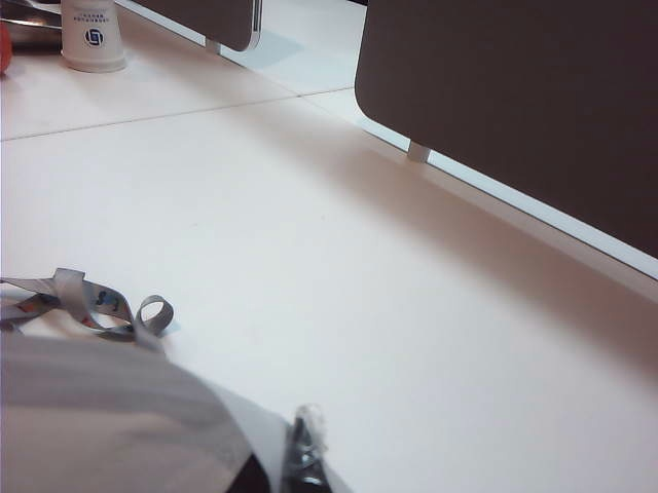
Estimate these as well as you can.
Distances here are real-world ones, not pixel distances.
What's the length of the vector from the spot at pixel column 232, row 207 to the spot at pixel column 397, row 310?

6 inches

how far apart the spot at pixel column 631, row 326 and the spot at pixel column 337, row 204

9 inches

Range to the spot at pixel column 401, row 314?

12 inches

